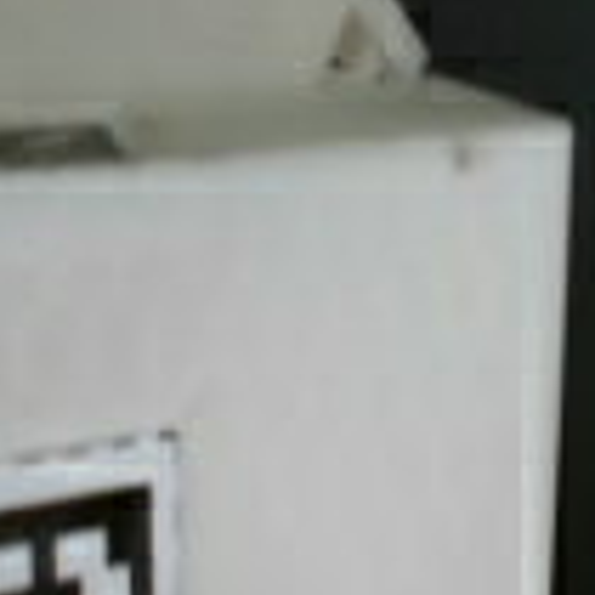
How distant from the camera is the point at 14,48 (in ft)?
0.359

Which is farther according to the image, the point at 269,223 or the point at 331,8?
the point at 331,8

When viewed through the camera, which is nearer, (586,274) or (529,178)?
(529,178)

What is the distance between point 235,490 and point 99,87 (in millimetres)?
38

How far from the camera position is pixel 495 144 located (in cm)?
10.1

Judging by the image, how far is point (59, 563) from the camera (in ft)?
0.291

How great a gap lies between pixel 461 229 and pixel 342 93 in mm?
27

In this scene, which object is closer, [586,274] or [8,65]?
[8,65]

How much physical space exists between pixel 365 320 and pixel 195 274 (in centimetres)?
2.0

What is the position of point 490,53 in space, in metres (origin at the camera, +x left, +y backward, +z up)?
(-0.062, -0.294, 0.044)

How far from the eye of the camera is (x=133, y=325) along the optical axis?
0.089 metres

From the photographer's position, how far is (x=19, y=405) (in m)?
0.085

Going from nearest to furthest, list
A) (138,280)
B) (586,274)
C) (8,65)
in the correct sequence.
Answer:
1. (138,280)
2. (8,65)
3. (586,274)

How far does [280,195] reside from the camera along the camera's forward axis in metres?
0.093

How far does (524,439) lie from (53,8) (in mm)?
65

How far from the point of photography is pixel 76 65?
0.113m

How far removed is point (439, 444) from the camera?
104 mm

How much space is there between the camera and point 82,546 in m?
0.089

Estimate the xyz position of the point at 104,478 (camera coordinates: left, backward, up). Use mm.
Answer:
(19, -89, -10)

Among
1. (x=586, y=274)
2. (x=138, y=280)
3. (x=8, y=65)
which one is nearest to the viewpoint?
(x=138, y=280)

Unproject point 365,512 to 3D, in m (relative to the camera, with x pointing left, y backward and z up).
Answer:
(-0.008, -0.101, -0.014)

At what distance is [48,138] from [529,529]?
0.205 feet

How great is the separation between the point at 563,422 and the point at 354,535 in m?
0.242
